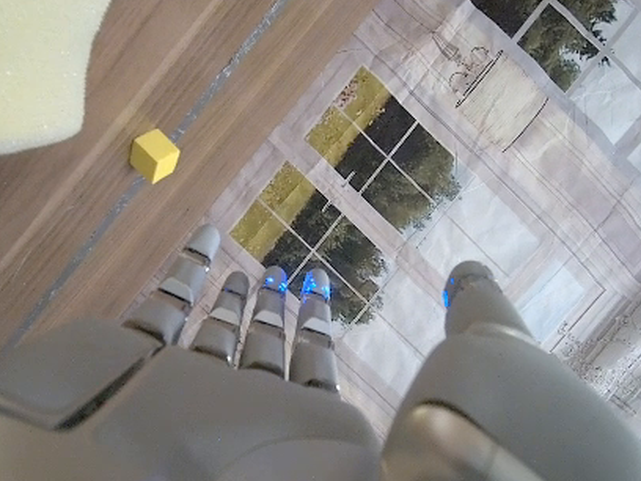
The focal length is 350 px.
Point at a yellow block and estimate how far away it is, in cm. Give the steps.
Pixel: (156, 151)
Opposite edges: (138, 171), (168, 141)
Apparent size = sqrt((168 - 138)^2 + (171 - 141)^2) = 42 px
Actual size ≈ 3.4 cm
Depth = focal length * actual size / apparent size = 350 * 3.4 / 42 = 28.3 cm
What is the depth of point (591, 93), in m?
0.587
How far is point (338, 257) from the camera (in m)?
0.609
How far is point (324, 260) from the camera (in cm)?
60.9
